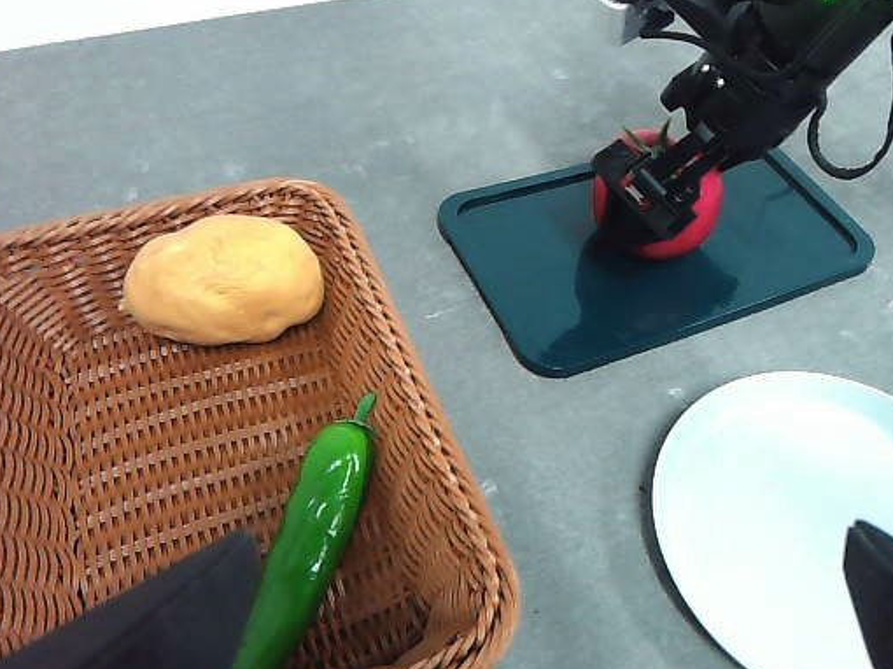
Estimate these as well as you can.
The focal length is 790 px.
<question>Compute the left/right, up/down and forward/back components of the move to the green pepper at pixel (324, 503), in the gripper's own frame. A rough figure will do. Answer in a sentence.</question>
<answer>The hand-frame displacement from the fingertips to the green pepper at pixel (324, 503) is 0.10 meters left, 0.11 meters down and 0.20 meters forward.</answer>
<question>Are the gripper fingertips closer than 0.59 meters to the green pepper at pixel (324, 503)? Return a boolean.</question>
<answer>True</answer>
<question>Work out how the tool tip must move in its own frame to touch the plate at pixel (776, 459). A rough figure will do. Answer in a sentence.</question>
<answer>Using the gripper's own axes, the move from the fingertips to the plate at pixel (776, 459) is 0.12 meters right, 0.13 meters down and 0.28 meters forward.</answer>
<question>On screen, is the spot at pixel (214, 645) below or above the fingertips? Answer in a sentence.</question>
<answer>The spot at pixel (214, 645) appears below the fingertips in the 2D image.</answer>
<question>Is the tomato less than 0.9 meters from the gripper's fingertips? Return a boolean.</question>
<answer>True</answer>
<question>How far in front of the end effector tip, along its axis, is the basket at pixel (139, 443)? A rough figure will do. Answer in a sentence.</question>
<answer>Looking down the gripper's axis, the fingertips are behind the basket by 0.25 meters.</answer>
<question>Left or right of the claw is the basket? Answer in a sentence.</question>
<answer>To center on the basket, the arm must translate left.</answer>
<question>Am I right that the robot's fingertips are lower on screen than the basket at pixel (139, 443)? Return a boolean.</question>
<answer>True.</answer>
